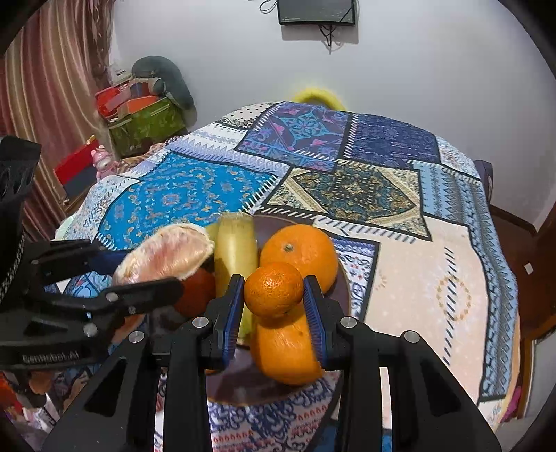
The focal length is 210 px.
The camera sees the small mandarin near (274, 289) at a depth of 107 millimetres.
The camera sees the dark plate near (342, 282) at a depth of 182 millimetres.
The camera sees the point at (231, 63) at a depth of 1033 millimetres.
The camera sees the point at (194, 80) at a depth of 1180 millimetres.
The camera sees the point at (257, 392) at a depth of 131 millimetres.
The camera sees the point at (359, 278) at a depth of 206 millimetres.
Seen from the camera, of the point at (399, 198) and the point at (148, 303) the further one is the point at (399, 198).
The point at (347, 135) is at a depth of 429 millimetres.
